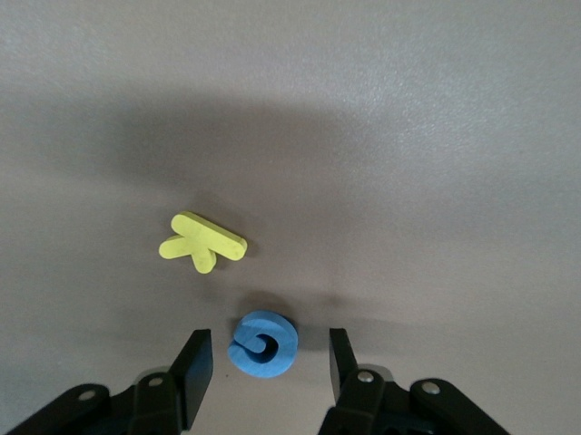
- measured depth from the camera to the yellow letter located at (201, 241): 15 cm.
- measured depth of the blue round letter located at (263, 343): 16 cm.
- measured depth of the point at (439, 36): 13 cm.
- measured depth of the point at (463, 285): 16 cm.
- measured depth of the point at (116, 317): 17 cm.
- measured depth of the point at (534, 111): 14 cm.
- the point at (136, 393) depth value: 11 cm.
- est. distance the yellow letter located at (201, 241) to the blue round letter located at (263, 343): 6 cm.
